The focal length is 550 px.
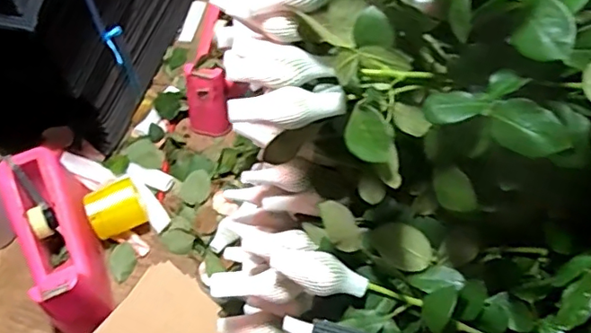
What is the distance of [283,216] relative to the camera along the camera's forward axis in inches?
22.75

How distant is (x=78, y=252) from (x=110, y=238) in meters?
0.052

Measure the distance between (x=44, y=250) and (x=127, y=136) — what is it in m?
0.205

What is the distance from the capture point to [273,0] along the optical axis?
41.8 cm

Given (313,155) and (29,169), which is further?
(29,169)

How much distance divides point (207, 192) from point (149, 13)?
0.871 feet

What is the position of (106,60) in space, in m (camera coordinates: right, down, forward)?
(-0.229, -0.128, 0.649)

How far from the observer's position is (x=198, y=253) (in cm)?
65.6

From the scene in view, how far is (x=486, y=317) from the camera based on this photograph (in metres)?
0.466

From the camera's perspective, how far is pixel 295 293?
0.491 metres

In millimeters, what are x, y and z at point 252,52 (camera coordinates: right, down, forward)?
(-34, -91, 432)

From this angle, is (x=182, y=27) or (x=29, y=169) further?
(x=182, y=27)

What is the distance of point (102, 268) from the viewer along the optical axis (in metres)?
0.642

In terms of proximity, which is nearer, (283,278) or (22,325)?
(283,278)

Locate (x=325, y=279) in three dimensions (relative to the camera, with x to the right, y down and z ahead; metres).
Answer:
(0.025, 0.093, 0.451)

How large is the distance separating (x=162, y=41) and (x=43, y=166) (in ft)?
0.927

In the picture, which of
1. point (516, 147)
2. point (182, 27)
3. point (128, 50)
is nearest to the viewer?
point (516, 147)

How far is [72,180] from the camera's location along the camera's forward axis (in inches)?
25.79

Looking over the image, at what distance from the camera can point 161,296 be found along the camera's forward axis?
59.0 centimetres

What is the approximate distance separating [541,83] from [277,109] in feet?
0.613

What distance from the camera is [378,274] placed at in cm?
47.9

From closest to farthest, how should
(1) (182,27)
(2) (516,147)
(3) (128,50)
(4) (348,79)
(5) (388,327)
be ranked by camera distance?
(2) (516,147)
(4) (348,79)
(5) (388,327)
(3) (128,50)
(1) (182,27)

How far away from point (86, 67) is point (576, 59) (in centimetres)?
49.1
